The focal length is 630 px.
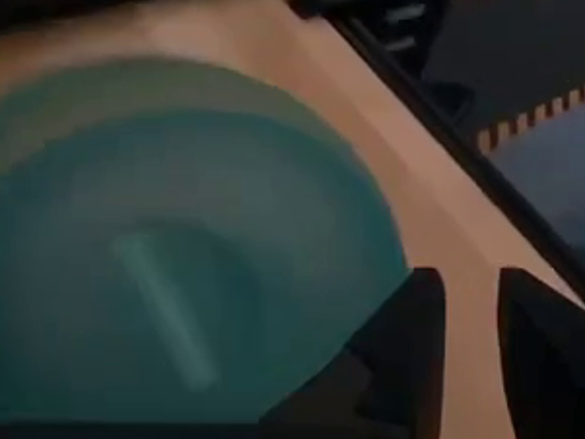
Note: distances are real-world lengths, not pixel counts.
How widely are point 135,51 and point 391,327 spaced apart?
38.0 centimetres

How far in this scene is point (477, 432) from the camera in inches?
11.34

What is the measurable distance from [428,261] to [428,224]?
25mm

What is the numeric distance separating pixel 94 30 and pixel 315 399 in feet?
1.358

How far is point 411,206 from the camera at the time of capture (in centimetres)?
36.3

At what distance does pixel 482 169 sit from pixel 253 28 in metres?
0.189

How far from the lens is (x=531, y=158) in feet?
1.889

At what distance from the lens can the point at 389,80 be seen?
42.6 centimetres

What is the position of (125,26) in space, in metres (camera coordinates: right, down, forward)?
(-0.107, -0.128, 0.436)

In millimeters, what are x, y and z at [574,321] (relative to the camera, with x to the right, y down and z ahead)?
(37, 14, 79)

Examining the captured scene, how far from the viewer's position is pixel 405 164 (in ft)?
1.252

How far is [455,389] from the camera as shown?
0.983 ft

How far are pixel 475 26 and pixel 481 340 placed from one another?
1478 mm

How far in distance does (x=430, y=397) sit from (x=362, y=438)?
0.133 ft

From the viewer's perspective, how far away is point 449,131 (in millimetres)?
400

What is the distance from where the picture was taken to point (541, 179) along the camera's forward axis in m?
0.556

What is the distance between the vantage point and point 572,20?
1.666m

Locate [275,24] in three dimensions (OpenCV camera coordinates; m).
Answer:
(-0.011, -0.139, 0.451)
